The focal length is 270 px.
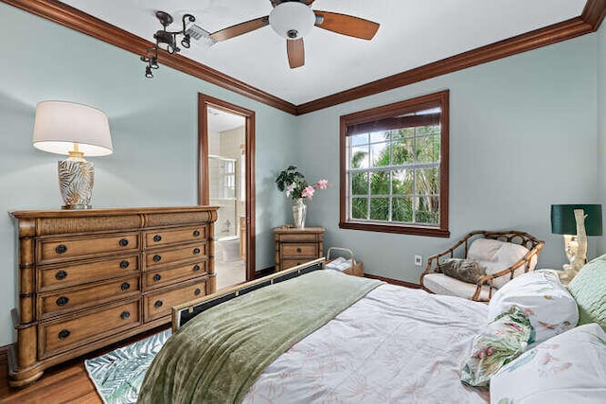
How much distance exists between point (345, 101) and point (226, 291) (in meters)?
3.18

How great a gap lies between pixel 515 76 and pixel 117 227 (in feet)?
12.4

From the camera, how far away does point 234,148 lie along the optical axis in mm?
5938

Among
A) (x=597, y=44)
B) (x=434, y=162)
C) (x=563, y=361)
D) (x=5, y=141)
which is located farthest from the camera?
(x=434, y=162)

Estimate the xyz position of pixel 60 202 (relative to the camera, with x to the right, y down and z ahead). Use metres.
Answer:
(-1.92, 0.00, 2.13)

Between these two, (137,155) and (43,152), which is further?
(137,155)

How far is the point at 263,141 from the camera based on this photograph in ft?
12.8

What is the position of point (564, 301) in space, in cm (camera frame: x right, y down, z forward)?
(99, 38, 102)

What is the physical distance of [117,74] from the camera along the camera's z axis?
2439 mm

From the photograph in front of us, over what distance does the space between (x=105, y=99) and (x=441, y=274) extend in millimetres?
3516

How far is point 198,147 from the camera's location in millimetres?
3047

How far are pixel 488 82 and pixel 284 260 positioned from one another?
10.2ft

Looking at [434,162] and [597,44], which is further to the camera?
[434,162]

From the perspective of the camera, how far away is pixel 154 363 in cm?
122

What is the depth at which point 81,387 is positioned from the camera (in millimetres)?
1685

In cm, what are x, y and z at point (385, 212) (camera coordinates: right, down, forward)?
(113, 14, 366)

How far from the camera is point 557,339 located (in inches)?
31.8

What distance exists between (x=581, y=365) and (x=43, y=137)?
276 centimetres

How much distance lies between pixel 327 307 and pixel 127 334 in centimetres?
167

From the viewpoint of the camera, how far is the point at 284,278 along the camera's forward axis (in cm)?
199

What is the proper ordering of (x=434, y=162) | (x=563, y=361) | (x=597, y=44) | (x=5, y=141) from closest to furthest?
1. (x=563, y=361)
2. (x=5, y=141)
3. (x=597, y=44)
4. (x=434, y=162)

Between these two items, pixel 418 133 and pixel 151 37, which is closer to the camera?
pixel 151 37

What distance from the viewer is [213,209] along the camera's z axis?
268 centimetres
